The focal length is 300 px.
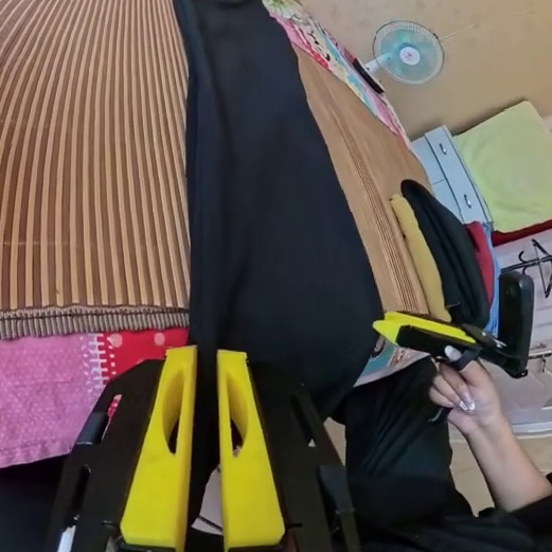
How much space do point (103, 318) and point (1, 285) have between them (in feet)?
0.224

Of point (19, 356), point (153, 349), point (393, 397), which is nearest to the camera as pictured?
point (19, 356)

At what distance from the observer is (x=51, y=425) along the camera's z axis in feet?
0.421

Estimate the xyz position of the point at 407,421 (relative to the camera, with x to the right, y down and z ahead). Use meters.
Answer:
(0.292, 0.283, 0.556)

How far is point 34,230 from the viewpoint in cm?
15.1

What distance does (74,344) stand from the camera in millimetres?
149

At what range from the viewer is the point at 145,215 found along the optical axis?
218mm

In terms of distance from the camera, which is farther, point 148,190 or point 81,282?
point 148,190

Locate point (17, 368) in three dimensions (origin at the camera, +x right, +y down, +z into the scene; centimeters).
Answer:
(-14.5, 4.4, 12.0)

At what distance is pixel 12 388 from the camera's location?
11.4 centimetres

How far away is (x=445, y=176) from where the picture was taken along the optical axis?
2.298 metres

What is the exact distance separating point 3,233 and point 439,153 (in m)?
2.868

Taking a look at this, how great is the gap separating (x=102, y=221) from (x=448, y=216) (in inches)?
33.01

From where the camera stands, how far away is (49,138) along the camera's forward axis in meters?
0.179

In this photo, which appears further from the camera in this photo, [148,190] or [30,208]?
[148,190]

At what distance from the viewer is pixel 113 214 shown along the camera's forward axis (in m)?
0.198

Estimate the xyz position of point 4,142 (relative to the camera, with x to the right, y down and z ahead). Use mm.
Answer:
(-183, -115, 151)

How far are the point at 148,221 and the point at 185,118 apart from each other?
0.153 meters

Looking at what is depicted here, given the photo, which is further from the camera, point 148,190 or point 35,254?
point 148,190

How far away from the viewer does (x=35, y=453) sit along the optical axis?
0.117m

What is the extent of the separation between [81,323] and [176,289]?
76 mm

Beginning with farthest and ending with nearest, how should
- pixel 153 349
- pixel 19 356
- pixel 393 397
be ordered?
pixel 393 397 > pixel 153 349 > pixel 19 356

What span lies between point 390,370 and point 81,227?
1.940 ft
